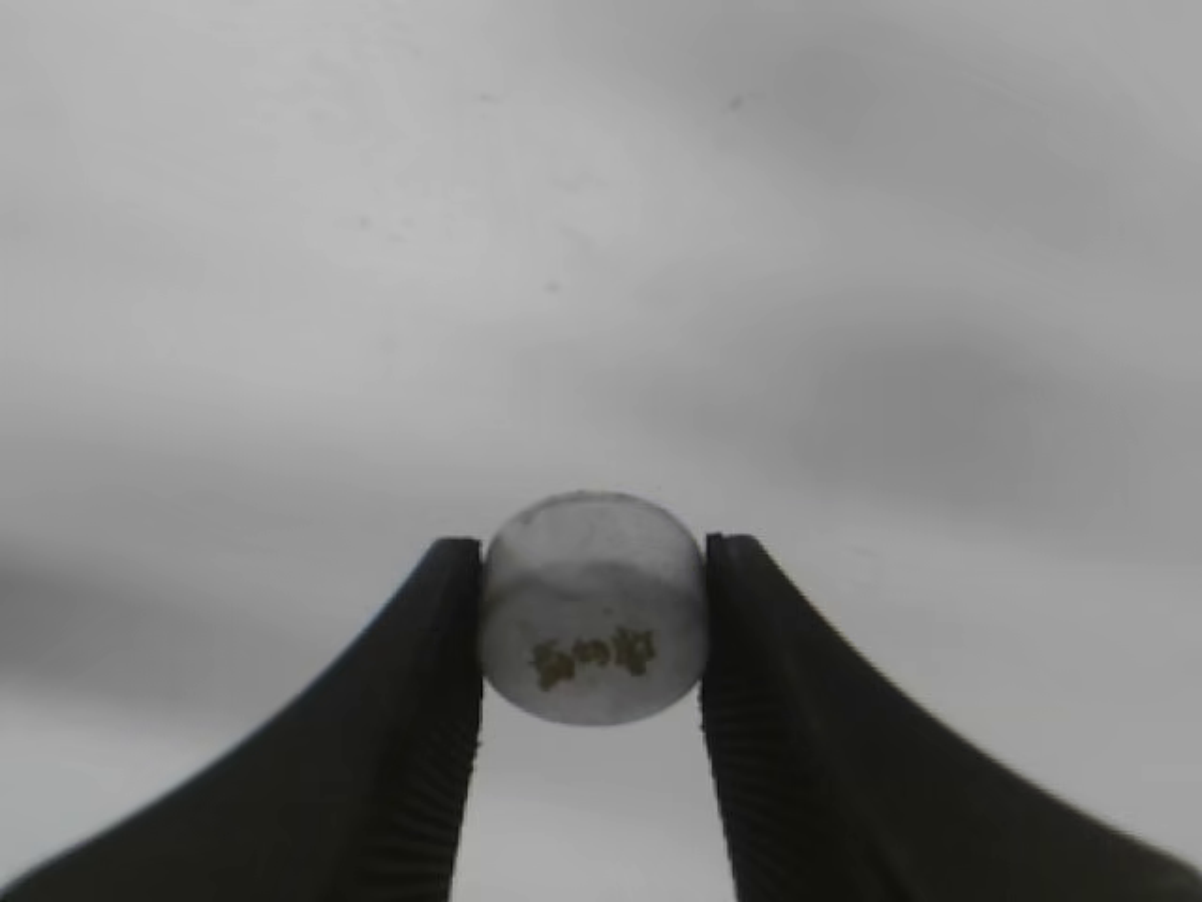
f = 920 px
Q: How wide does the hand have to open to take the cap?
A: 2.7 centimeters
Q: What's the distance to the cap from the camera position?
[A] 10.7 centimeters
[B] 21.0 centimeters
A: A
